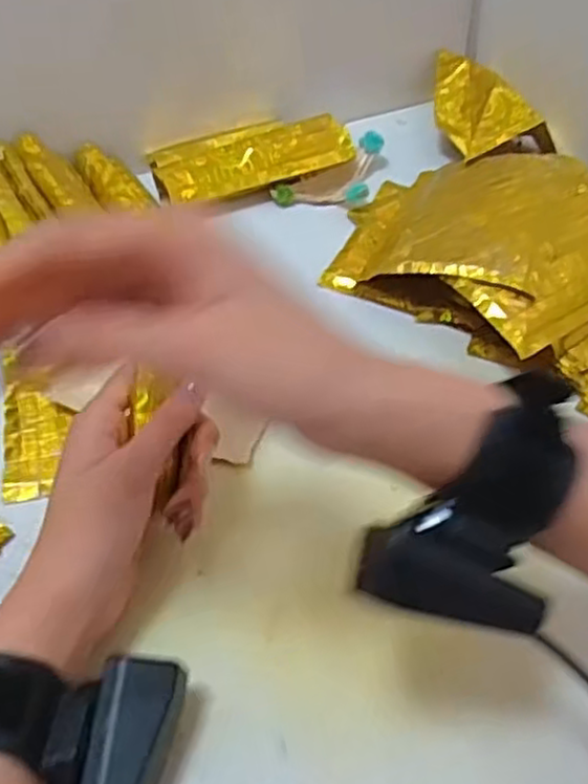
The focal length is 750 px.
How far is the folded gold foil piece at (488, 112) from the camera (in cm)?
61.6
